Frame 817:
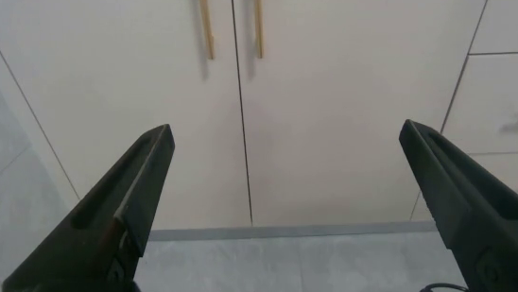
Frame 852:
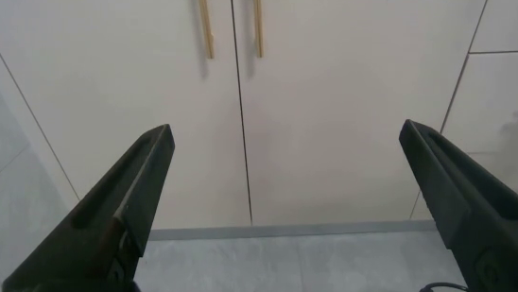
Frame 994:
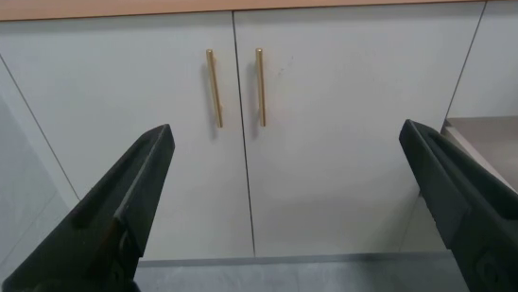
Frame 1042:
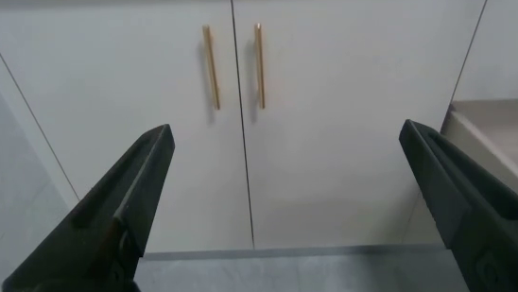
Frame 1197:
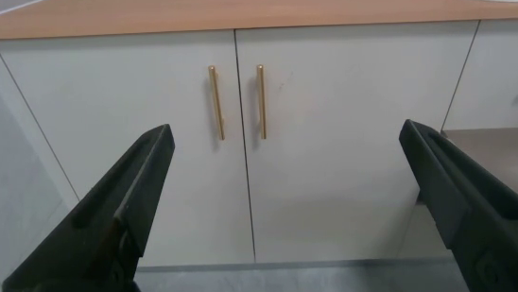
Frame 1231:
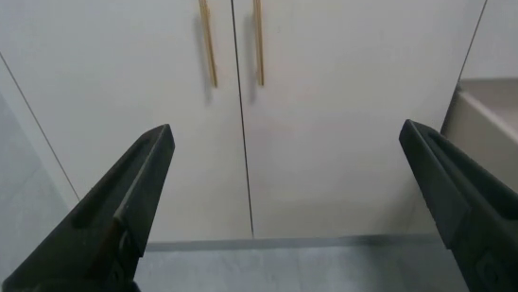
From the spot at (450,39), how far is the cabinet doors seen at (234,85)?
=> around 37.8 cm
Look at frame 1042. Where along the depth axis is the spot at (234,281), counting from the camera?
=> around 88.3 cm
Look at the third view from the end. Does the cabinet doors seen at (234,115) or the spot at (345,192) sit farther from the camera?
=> the spot at (345,192)
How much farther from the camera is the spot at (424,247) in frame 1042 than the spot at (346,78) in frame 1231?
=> 37.4 cm
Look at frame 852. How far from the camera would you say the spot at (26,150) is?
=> around 62.4 cm
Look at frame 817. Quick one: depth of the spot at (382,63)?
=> around 53.7 cm
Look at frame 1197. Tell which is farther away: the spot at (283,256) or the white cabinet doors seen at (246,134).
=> the spot at (283,256)
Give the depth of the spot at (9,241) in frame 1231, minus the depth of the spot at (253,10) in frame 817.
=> 10.3 cm
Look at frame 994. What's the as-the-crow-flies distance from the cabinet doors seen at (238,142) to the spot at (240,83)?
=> around 13.2 cm
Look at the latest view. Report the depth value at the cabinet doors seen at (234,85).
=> around 55.9 cm
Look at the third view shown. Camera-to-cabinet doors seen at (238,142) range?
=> around 63.2 cm
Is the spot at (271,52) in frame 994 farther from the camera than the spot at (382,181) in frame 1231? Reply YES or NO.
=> NO
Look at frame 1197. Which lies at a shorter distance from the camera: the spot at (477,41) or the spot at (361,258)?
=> the spot at (477,41)
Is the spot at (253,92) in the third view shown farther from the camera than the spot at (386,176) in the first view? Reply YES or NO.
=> NO
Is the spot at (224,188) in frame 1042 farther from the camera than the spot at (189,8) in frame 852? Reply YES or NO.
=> YES
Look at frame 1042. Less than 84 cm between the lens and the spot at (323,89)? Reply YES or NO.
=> YES
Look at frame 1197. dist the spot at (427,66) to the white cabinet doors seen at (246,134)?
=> around 35.0 cm
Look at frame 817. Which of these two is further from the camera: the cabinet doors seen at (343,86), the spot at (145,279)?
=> the spot at (145,279)
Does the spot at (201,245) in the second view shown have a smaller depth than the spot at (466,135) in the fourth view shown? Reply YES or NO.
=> NO
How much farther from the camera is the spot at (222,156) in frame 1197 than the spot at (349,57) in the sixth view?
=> 12.1 cm
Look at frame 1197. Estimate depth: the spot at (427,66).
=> around 53.4 cm
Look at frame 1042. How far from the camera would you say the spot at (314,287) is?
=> around 85.9 cm
